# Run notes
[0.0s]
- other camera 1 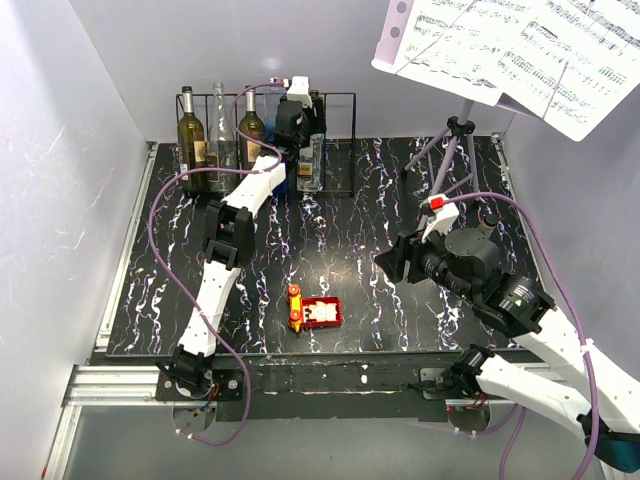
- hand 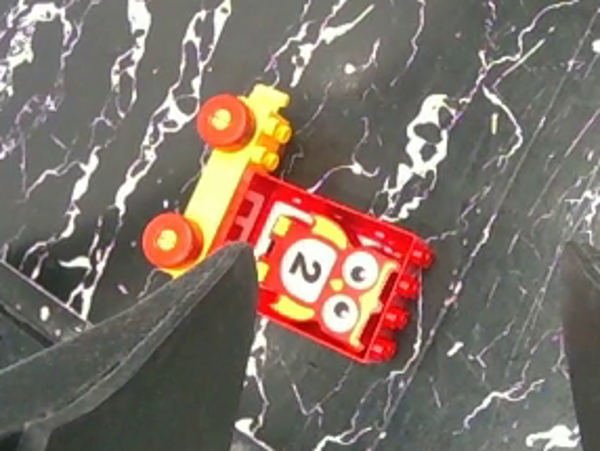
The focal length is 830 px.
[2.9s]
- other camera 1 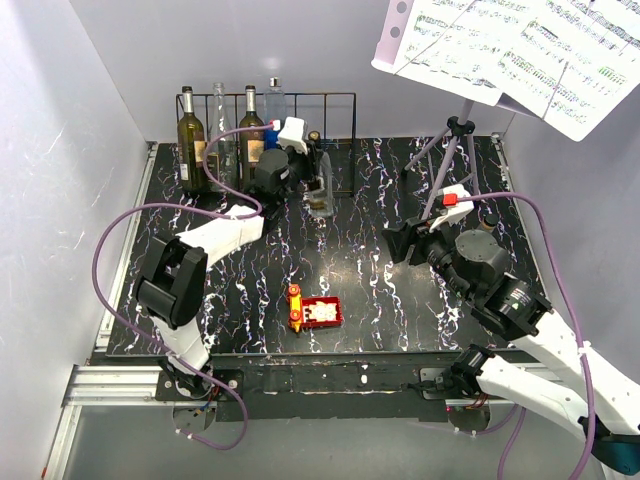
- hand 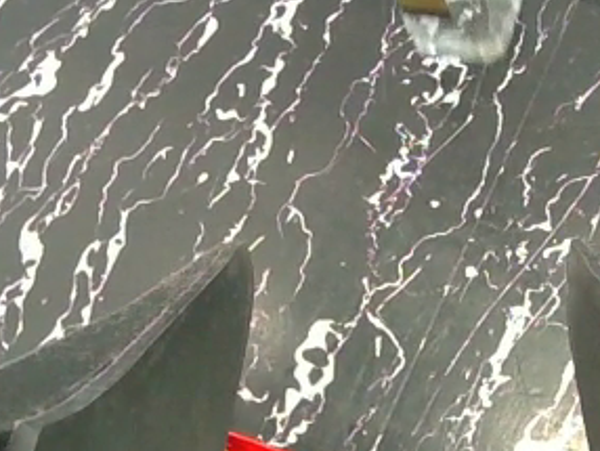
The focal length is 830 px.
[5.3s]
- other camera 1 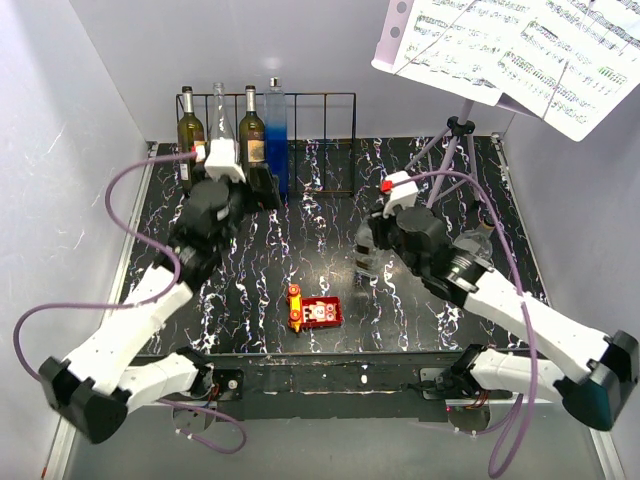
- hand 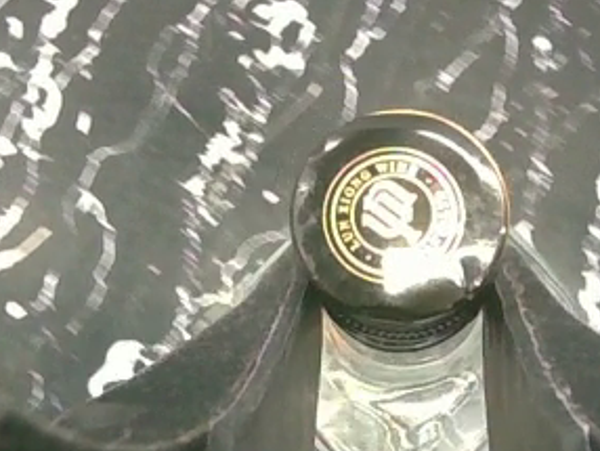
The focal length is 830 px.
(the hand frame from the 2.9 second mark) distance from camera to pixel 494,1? About 45 cm
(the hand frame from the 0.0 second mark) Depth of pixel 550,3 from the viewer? About 41 cm
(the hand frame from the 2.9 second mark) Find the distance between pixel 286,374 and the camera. About 46 cm
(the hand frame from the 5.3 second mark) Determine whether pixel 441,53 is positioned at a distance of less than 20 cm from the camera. No
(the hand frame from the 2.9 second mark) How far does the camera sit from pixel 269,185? About 52 cm
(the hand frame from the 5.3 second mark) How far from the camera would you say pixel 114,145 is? About 42 cm
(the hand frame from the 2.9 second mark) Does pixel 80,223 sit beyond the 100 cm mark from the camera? No
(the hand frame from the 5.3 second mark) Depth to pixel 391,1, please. About 43 cm
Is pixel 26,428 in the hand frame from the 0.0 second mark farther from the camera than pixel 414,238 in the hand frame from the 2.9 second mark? No
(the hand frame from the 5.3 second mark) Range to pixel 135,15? About 44 cm
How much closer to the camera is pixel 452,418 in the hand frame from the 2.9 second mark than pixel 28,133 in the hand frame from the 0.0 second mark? 13 cm
